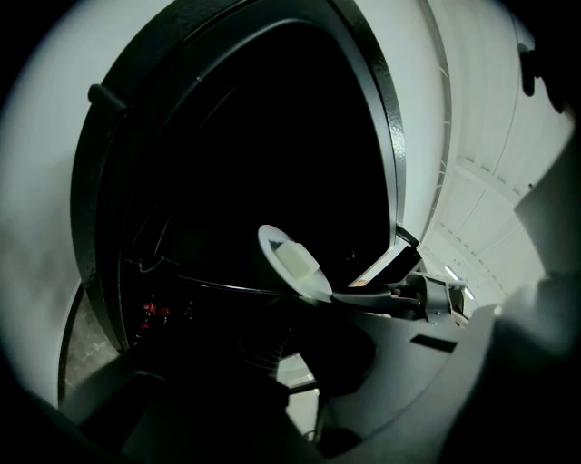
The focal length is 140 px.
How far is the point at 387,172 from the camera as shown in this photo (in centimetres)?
8.8

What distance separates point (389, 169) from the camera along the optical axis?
87 millimetres

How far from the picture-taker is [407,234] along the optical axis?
0.209 m

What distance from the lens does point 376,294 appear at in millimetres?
144

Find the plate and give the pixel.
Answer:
(314, 285)

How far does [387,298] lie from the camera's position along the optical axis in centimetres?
13.3

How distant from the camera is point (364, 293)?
15.3 centimetres

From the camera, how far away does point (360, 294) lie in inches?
6.01
